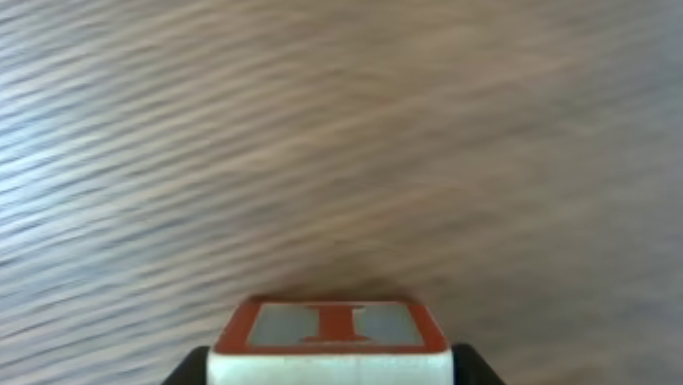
In this image, the depth of the surface at (658, 300) is roughly 11 centimetres.
In camera coordinates, the surface at (524, 115) has a depth of 10 centimetres.
The estimated depth of the surface at (610, 203) from the camera is 10 centimetres.
From the lens, the surface at (417, 210) is about 10 centimetres away.
The surface at (417, 43) appears at a camera distance of 10 centimetres.
The surface at (623, 49) has a depth from the camera of 10 centimetres.
In camera coordinates, the surface at (207, 275) has a depth of 11 centimetres.
